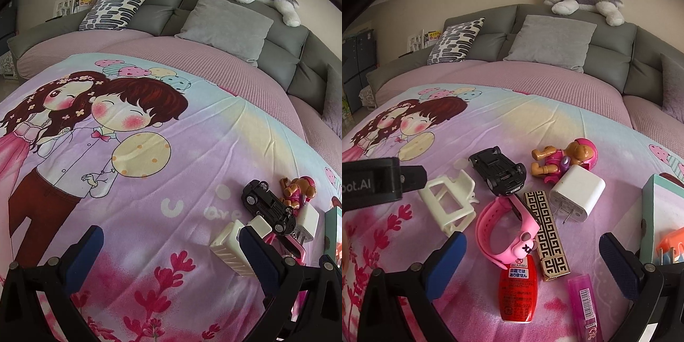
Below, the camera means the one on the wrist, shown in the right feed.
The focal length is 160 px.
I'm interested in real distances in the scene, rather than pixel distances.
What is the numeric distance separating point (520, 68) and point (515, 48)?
0.264 metres

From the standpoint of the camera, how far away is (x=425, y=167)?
188 millimetres

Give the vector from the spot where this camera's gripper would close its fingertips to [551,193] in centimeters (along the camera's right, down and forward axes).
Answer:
(2.0, -2.8, 2.1)

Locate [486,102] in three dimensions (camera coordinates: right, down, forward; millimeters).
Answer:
(-56, -137, 302)

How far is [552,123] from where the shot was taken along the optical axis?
0.252 m

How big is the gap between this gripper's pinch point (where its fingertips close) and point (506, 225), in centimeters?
2.7

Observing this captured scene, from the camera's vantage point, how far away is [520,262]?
0.331 feet

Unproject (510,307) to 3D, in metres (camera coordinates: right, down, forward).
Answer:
(-0.005, 0.088, 0.077)

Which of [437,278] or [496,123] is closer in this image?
[437,278]

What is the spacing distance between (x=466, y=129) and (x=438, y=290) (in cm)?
21.7

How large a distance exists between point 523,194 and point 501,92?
291 mm

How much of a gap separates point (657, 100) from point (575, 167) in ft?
2.804

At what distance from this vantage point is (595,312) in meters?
0.074

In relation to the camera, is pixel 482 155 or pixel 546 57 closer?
pixel 482 155

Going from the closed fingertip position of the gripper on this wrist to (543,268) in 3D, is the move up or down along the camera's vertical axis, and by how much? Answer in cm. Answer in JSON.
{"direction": "down", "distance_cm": 2.3}

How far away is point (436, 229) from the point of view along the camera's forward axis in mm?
133

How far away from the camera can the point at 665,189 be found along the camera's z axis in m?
0.137

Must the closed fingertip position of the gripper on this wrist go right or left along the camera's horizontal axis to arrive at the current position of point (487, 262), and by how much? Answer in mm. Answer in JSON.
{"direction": "left", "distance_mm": 38}

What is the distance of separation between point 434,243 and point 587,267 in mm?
136

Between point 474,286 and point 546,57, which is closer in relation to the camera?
point 474,286

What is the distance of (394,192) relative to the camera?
0.056m

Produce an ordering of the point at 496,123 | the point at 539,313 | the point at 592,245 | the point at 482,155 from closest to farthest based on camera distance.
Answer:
the point at 539,313 → the point at 592,245 → the point at 482,155 → the point at 496,123

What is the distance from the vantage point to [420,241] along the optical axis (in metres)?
0.124

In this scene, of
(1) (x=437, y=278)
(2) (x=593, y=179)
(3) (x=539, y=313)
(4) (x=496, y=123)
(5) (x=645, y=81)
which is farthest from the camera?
(5) (x=645, y=81)

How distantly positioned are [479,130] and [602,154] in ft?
0.596

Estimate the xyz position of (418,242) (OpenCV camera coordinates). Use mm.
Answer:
(-91, 64, 122)

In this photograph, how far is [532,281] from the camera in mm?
92
